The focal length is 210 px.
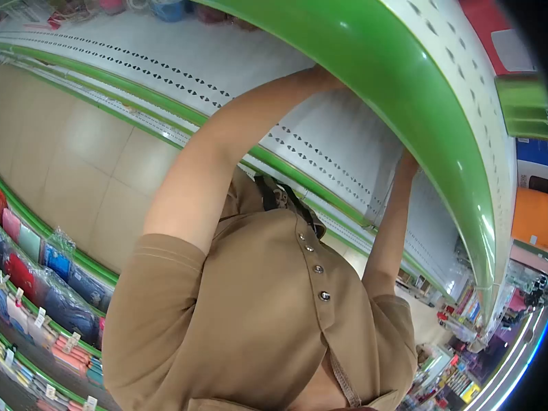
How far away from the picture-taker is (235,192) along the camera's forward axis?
40.2 cm

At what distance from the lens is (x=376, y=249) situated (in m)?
0.39

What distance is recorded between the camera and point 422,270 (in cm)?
57.9

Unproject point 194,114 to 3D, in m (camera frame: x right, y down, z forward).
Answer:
(-0.130, -0.154, 0.312)

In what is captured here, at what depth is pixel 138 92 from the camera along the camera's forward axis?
27.2cm

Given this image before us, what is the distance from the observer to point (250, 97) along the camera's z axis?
23.4 cm

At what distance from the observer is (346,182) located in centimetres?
41.4

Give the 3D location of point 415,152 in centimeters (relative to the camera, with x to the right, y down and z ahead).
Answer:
(6.3, -2.3, 7.5)

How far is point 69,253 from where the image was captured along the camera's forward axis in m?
0.86

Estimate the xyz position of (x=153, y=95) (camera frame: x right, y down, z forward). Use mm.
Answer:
(-199, -192, 280)

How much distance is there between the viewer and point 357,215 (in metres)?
0.44

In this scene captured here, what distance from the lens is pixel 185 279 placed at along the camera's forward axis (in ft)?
0.46
